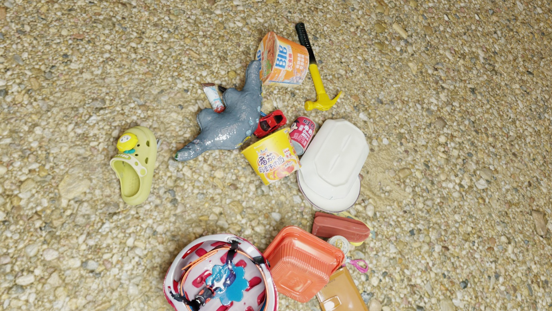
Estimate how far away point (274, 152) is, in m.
0.962
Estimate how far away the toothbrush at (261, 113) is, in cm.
111.2
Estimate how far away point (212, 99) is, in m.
1.063
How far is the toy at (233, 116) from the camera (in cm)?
102.6
